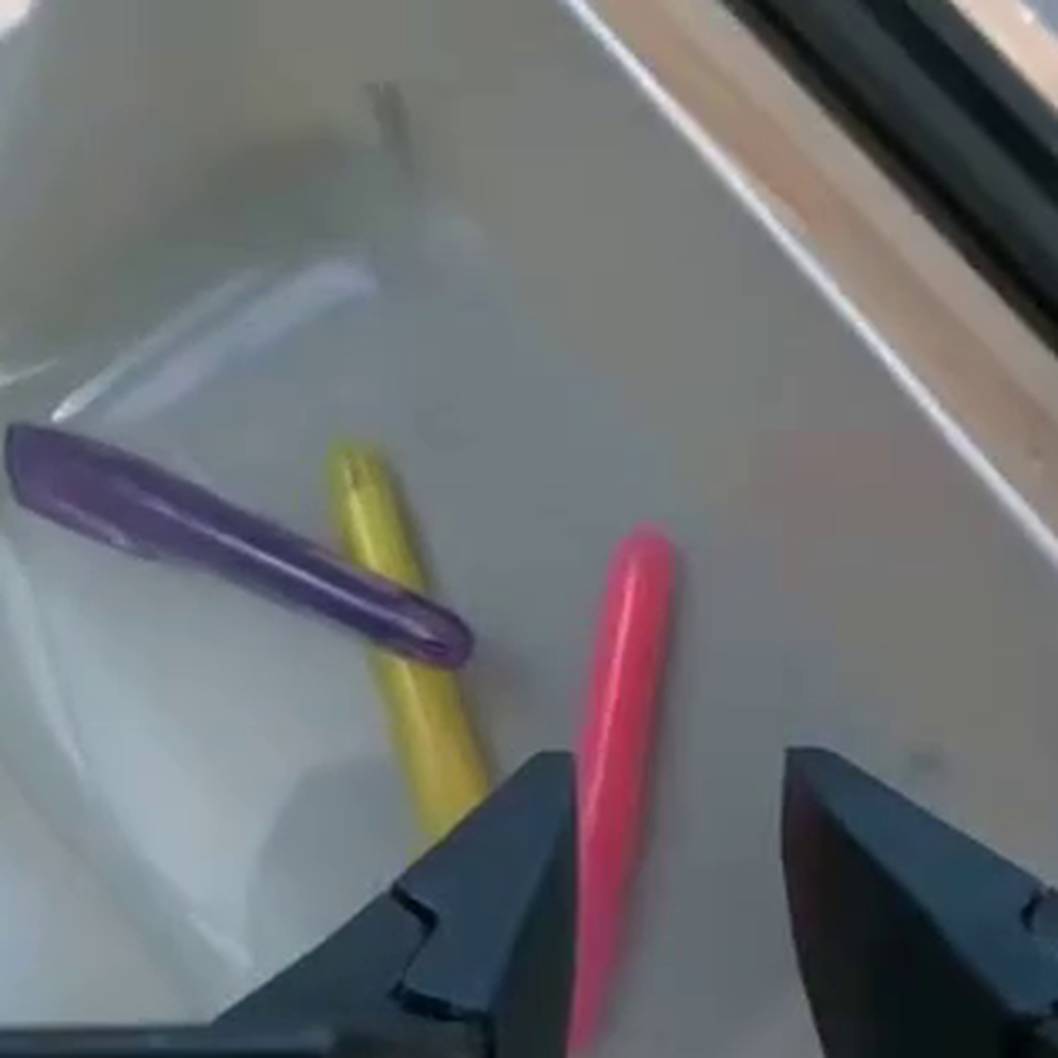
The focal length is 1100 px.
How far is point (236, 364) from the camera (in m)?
0.193
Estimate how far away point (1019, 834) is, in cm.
15.3
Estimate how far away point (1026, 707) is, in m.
0.132
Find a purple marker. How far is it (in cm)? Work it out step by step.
Location: (85, 485)
Endpoints: (6, 454), (471, 640)
Apparent size = sqrt((471 - 6)**2 + (640 - 454)**2) = 501 px
Actual size ~ 8.6 cm
Depth = focal length * actual size / apparent size = 1100 * 8.6 / 501 = 18.9 cm
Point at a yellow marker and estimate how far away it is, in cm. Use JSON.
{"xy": [421, 700], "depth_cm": 18.0}
